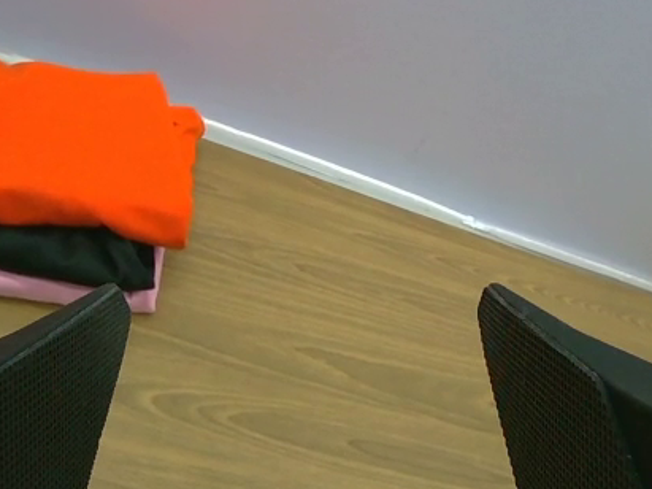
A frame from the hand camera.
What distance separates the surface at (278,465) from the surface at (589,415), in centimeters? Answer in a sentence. I'd say 39.0 cm.
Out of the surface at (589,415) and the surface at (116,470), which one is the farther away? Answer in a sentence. The surface at (116,470) is further away.
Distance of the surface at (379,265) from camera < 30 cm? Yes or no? No.
